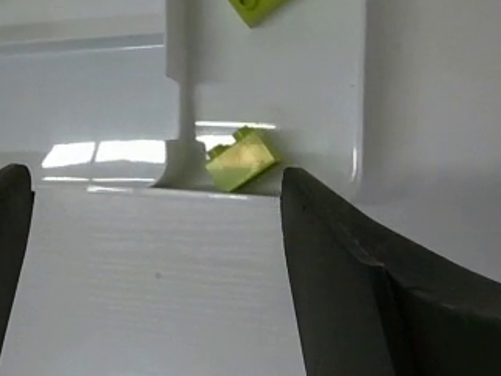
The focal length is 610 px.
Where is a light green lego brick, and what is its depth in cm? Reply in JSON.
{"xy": [234, 165], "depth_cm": 29.8}
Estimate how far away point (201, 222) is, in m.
0.334
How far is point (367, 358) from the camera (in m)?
0.082
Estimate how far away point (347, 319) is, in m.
0.092
